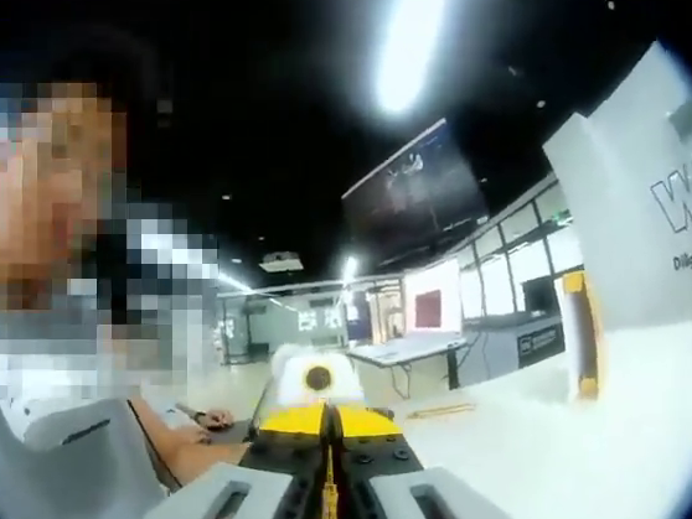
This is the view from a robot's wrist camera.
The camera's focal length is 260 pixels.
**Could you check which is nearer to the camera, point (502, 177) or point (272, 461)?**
point (272, 461)

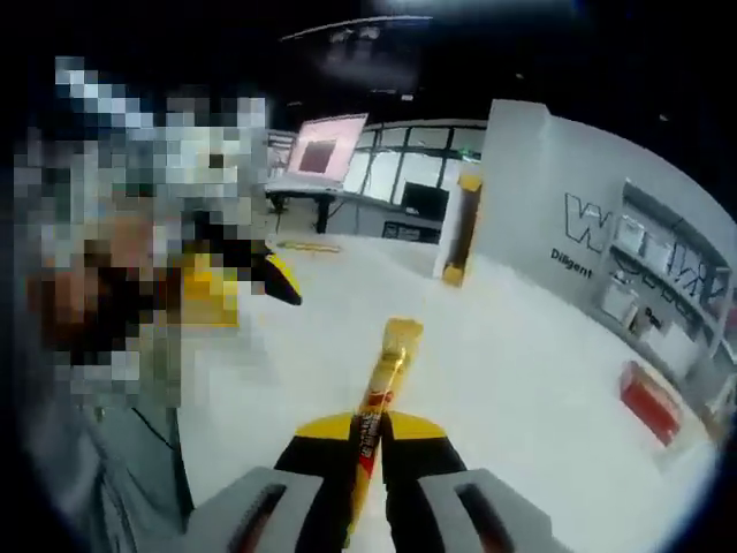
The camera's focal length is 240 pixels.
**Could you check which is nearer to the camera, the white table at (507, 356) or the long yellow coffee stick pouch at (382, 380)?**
long yellow coffee stick pouch

